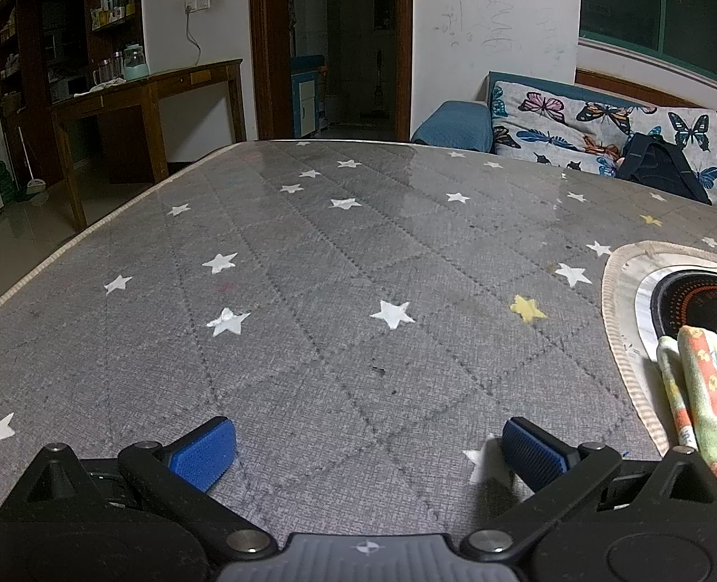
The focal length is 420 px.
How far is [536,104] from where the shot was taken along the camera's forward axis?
58.17 inches

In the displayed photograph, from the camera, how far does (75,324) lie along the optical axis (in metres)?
0.212

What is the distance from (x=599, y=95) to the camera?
4.691 feet

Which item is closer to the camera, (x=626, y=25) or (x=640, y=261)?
(x=640, y=261)

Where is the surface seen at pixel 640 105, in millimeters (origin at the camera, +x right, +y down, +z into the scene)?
(1188, -824, 1352)

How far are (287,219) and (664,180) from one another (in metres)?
1.496

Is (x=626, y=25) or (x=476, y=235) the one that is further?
(x=626, y=25)

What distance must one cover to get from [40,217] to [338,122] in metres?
2.550

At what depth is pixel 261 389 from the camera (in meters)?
0.170

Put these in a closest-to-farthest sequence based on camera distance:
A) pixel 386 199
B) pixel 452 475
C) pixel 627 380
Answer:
pixel 452 475 → pixel 627 380 → pixel 386 199

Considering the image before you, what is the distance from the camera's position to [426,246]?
10.86 inches

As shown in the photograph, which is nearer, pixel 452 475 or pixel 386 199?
pixel 452 475

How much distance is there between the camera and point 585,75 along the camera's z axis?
155.1 cm

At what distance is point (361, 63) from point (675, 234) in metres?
3.664

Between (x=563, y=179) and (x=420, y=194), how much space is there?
0.192 meters

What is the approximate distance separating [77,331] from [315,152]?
1.180 ft

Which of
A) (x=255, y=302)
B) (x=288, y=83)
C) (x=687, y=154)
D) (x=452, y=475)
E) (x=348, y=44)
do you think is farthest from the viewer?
(x=348, y=44)

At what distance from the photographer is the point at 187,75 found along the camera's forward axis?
1.608m

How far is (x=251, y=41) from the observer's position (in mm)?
1899

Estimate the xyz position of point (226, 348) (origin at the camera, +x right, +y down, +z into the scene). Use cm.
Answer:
(-6.4, 2.7, 19.3)

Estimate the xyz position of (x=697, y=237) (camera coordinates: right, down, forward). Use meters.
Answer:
(0.341, -0.063, 0.317)

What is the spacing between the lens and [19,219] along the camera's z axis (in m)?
2.337

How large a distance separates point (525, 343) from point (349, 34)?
3926 mm
